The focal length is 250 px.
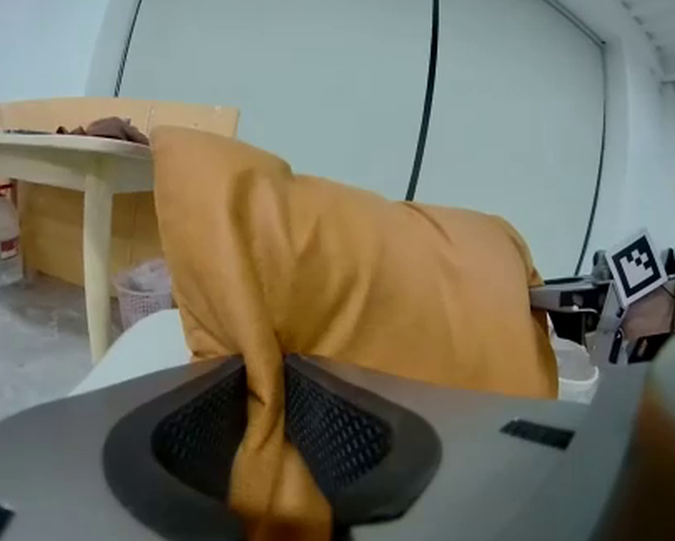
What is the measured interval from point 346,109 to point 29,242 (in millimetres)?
1950

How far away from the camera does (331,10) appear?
3.028ft

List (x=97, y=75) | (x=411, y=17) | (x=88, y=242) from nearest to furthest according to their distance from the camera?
1. (x=88, y=242)
2. (x=97, y=75)
3. (x=411, y=17)

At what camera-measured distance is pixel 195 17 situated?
0.78 meters

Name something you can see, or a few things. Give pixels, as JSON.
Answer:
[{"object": "pillow", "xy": [373, 277]}]

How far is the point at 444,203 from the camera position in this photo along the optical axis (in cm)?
138.5

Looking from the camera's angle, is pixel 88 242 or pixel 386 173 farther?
pixel 386 173

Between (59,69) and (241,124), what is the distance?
1.14 metres

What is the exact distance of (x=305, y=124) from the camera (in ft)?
3.66

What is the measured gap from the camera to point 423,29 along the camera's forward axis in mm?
1036

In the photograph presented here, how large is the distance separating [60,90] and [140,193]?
33.41 inches

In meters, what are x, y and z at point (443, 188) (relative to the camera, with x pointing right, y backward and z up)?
(0.595, -1.354, 0.426)

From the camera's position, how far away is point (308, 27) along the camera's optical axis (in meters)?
0.94

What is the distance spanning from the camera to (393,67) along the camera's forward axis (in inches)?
42.85

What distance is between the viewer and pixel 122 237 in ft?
2.83

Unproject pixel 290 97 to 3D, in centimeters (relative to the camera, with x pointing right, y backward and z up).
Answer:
(-19.4, -105.5, 85.9)

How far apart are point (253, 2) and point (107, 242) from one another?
4.791 ft

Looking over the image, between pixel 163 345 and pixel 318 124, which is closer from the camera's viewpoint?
pixel 163 345
